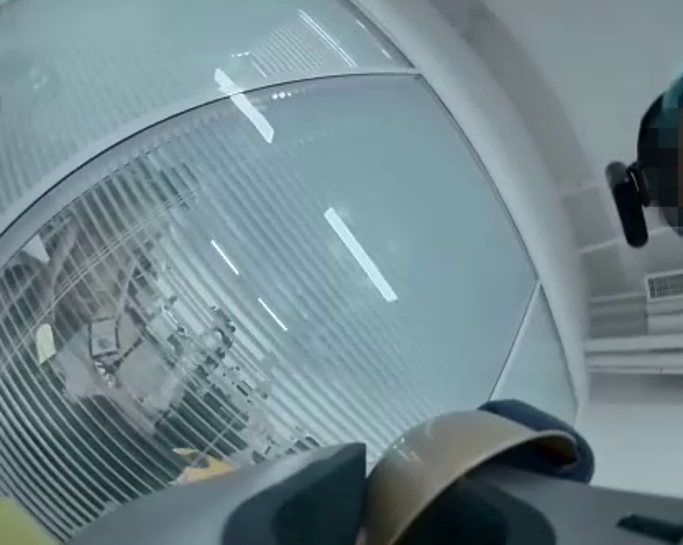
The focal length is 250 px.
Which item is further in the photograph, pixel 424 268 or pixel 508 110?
pixel 508 110

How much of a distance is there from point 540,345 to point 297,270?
1.061 meters

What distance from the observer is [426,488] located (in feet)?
0.194

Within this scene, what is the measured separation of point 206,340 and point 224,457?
200mm

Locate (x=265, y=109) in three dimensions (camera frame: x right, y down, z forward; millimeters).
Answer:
(-172, -359, 515)

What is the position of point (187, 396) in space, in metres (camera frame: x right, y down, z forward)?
(-0.255, 0.185, 0.343)

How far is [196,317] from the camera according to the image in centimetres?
37.9

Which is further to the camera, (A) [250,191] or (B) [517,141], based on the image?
(B) [517,141]

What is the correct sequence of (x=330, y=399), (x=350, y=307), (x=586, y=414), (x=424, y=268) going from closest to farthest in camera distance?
(x=330, y=399) < (x=350, y=307) < (x=424, y=268) < (x=586, y=414)

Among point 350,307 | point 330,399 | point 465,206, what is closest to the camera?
point 330,399

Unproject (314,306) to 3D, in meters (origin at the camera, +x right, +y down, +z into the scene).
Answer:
(-0.052, 0.062, 0.467)

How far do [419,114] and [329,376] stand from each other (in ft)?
2.787

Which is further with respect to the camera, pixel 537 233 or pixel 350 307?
pixel 537 233

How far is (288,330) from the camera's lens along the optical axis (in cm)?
43.5

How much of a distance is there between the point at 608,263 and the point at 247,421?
2.146 meters

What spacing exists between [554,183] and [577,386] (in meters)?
1.379

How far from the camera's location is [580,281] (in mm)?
1237

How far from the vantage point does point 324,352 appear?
0.452 meters

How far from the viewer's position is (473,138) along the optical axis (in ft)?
2.902

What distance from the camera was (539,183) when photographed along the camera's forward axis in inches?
45.89

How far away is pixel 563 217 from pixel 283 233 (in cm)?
178.9

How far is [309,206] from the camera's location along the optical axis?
51.0 centimetres

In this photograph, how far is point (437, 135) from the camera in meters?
0.783
